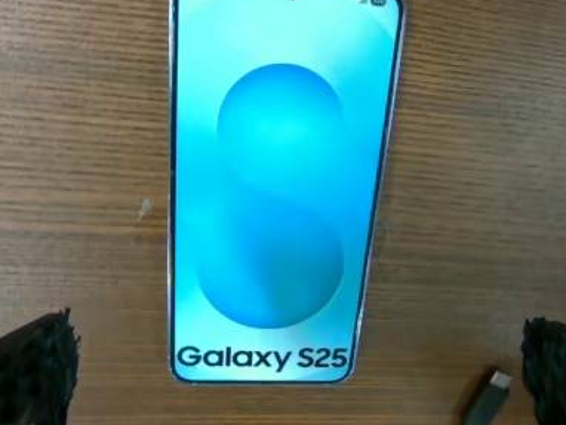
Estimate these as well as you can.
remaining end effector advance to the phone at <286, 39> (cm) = 7.8
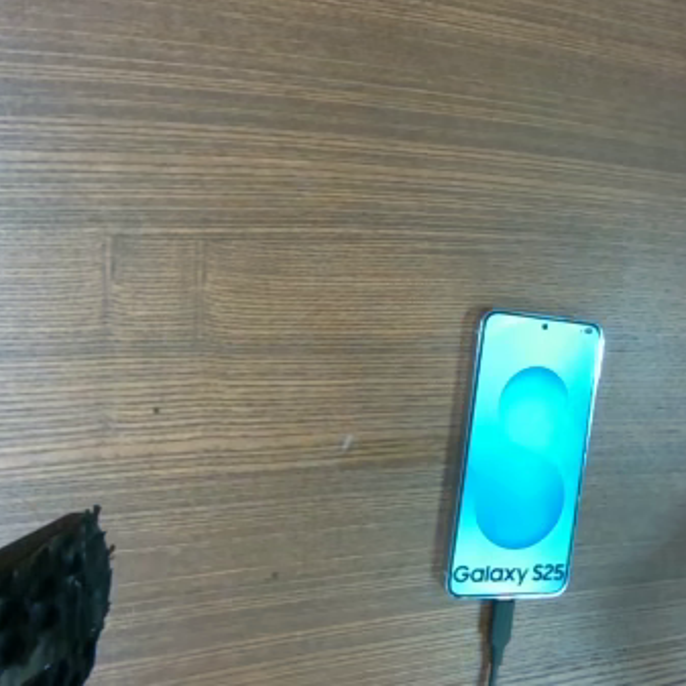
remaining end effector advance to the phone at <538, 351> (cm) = 22.4
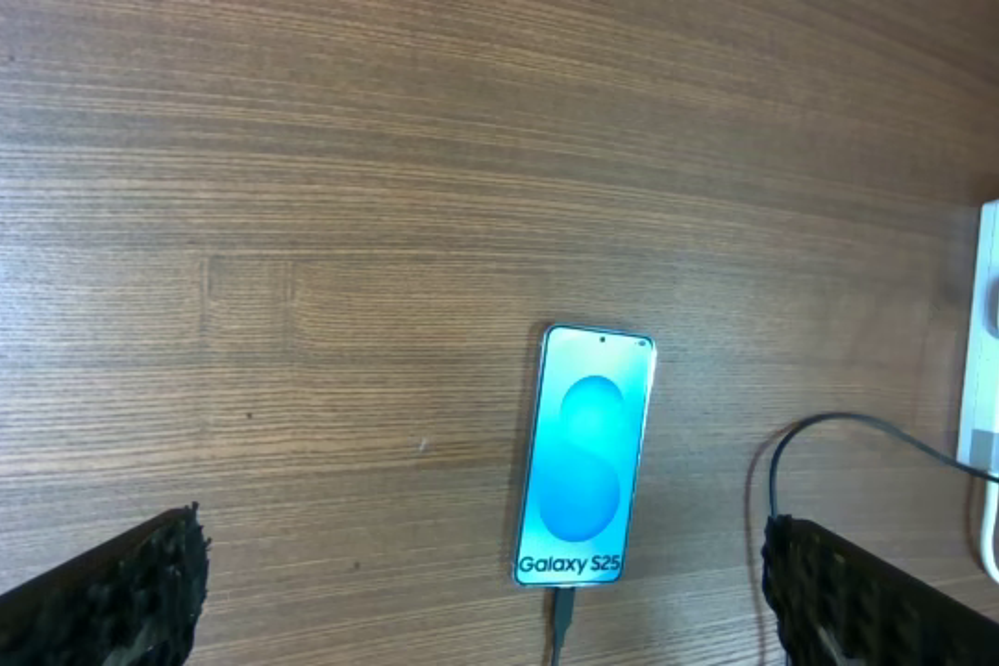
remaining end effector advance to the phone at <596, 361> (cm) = 22.4
